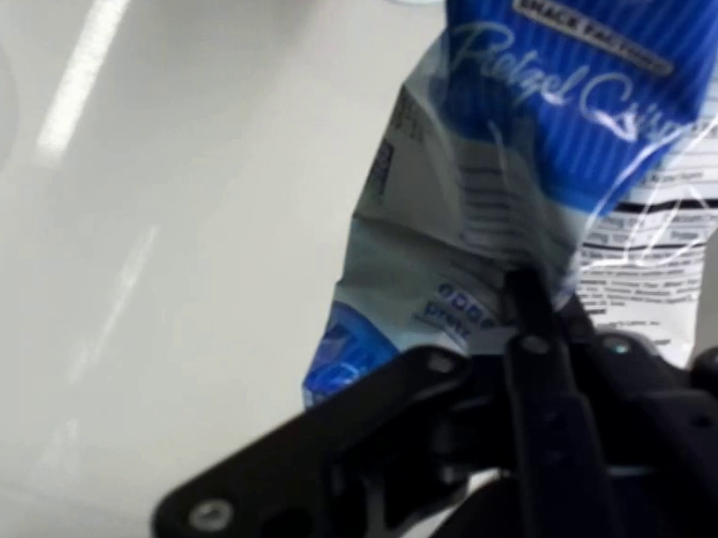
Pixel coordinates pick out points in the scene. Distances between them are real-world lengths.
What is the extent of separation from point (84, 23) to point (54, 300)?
0.171 meters

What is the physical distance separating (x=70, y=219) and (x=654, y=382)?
356mm

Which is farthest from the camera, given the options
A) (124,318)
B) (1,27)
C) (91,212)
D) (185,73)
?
(124,318)

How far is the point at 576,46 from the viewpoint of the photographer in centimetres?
11.4

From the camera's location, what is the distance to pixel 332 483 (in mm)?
95

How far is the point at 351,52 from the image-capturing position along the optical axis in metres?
0.395

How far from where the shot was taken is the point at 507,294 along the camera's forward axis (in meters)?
0.154

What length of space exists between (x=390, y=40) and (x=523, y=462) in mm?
351

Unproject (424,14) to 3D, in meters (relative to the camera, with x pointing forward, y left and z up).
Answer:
(0.398, -0.039, 0.151)

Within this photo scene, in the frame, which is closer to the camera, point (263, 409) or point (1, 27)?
point (1, 27)

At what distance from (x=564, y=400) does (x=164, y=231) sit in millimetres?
357

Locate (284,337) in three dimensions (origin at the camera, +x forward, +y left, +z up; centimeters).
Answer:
(51.9, 5.5, -5.1)

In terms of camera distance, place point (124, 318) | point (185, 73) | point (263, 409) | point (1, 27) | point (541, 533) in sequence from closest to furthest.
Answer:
point (541, 533)
point (1, 27)
point (185, 73)
point (124, 318)
point (263, 409)

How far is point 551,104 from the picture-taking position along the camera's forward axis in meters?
0.118

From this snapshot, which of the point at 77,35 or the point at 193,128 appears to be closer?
the point at 77,35

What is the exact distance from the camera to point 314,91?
1.318 ft

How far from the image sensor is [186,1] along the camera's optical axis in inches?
13.58

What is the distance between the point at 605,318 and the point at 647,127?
0.168ft

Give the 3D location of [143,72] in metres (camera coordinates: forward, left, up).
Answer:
(0.359, 0.111, 0.102)

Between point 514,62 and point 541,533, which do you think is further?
point 514,62

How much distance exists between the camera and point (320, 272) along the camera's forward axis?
0.494 metres

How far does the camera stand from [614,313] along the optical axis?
0.150m

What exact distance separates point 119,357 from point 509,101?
1.329 ft
